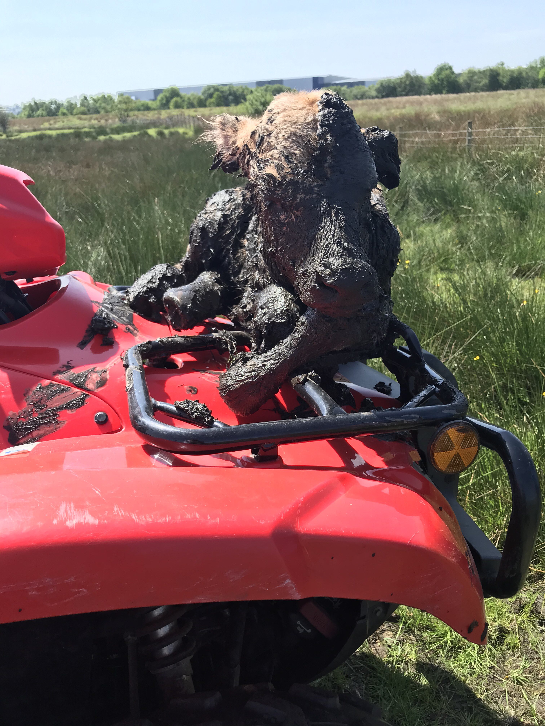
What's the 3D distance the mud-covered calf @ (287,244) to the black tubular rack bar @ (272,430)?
0.35 metres.
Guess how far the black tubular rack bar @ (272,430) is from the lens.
1.37 metres.
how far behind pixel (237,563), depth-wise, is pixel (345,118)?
0.25 metres.
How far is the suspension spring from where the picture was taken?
1.37 metres.
